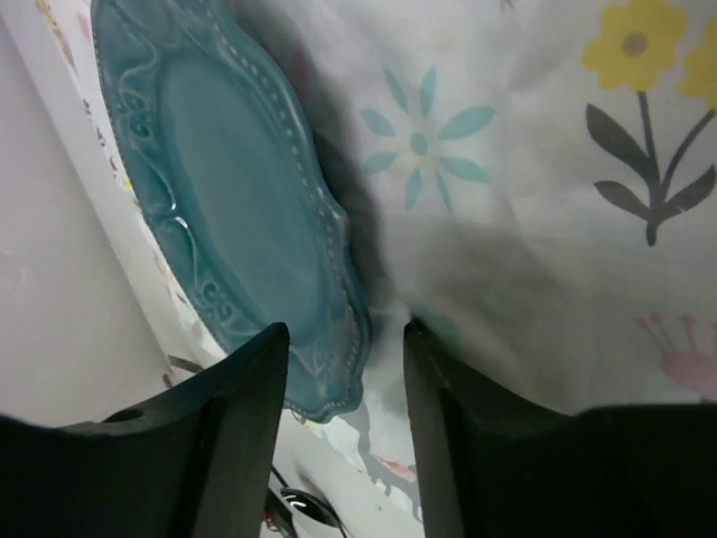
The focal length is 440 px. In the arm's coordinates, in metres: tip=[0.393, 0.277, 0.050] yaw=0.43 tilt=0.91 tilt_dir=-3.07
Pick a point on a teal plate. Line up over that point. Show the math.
Teal plate: at (244, 219)
Where the gripper would land: (345, 329)
Offset right in the image: about -0.090 m
Offset up in the image: about 0.004 m
Image right, in the arm's axes = (cos(yaw), sin(yaw)) = (cos(0.43), sin(0.43)) = (0.909, 0.417)
Image up, in the arm's axes = (-sin(yaw), cos(yaw)) = (-0.417, 0.909)
Move = offset right * image right + offset up * image up = -0.090 * (0.909, 0.417) + 0.004 * (-0.417, 0.909) = (-0.083, -0.034) m
New position = tip + move = (0.393, 0.277) + (-0.083, -0.034) = (0.310, 0.243) m
Distance to move = sqrt((-0.083)^2 + (-0.034)^2) = 0.090 m
Already lined up (within 0.02 m)? 0.090 >= 0.02, so no
